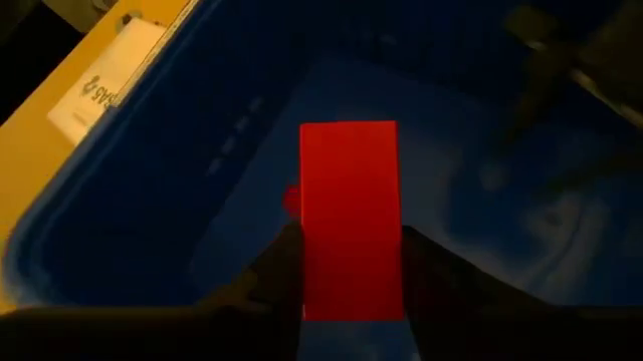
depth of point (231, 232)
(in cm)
About 42.8 centimeters from the camera.

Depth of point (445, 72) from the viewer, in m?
Somewhere near 0.402 meters.

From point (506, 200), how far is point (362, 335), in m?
Around 0.222 meters.

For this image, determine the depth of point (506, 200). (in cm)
That's 36.7 centimeters.

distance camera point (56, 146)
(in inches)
It's 25.5 inches away.

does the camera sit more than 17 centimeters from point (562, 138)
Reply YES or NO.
YES

